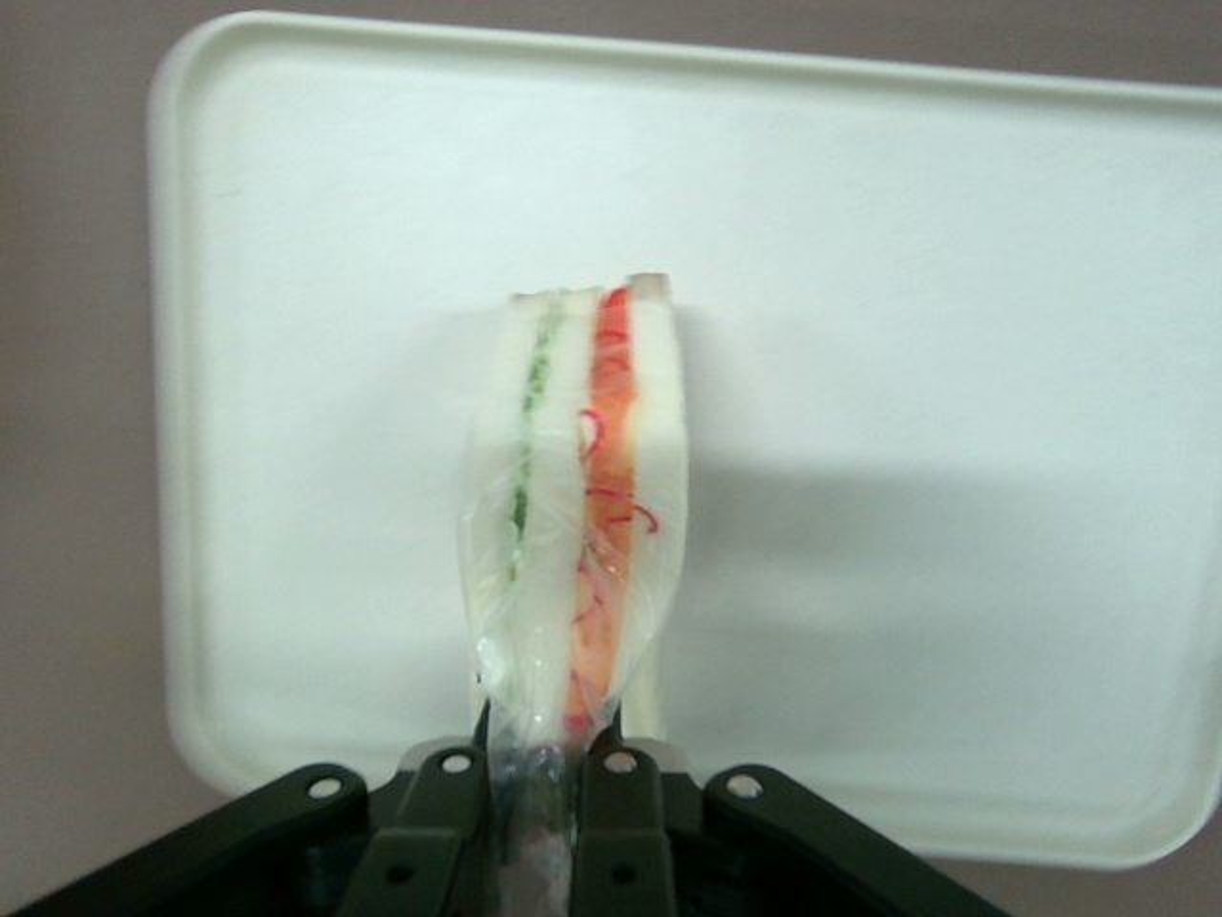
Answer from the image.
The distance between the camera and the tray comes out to 24.3 centimeters.
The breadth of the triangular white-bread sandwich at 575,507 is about 4.5 centimeters.
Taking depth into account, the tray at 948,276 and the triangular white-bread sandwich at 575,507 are 17.0 centimeters apart.
